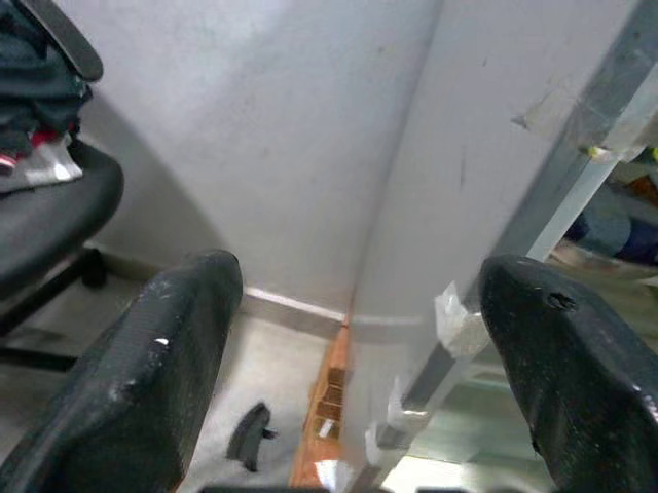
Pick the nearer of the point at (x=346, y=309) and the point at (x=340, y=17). I'd say the point at (x=340, y=17).
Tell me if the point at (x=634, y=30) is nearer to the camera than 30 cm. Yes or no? Yes
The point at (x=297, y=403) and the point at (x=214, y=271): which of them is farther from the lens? Probably the point at (x=297, y=403).
